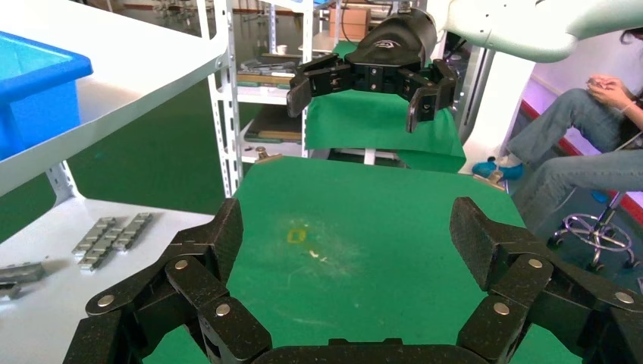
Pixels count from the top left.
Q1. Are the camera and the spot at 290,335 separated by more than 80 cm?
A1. No.

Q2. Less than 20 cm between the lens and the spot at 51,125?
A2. No.

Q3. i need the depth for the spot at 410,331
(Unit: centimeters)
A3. About 52.1 cm.

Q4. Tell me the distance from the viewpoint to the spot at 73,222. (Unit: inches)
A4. About 32.3 in.

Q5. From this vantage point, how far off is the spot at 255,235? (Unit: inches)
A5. About 26.7 in.

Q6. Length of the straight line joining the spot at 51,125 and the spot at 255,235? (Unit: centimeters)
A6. About 41.5 cm.

